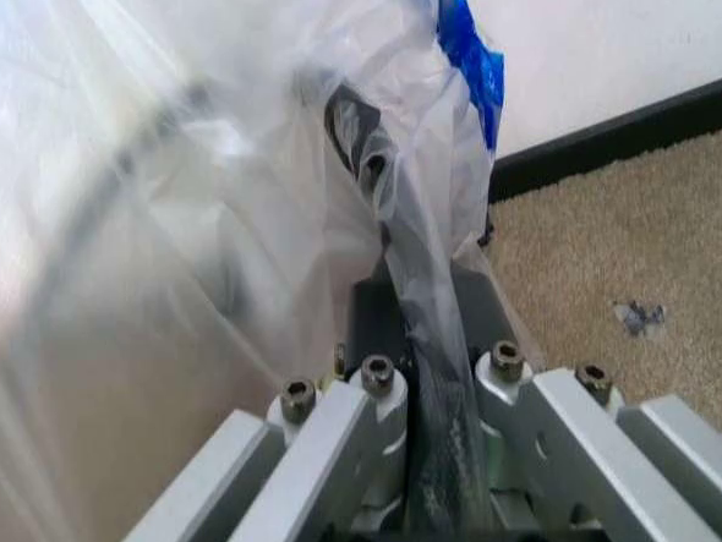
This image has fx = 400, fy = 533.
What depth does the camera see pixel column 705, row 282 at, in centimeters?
approximately 37.9cm
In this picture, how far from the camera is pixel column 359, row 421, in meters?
approximately 0.075m
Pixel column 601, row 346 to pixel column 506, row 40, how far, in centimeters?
approximately 24.7cm
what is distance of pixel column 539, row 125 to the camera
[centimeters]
approximately 44.4cm
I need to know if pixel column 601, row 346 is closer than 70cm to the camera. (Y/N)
Y
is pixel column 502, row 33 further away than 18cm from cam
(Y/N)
Y
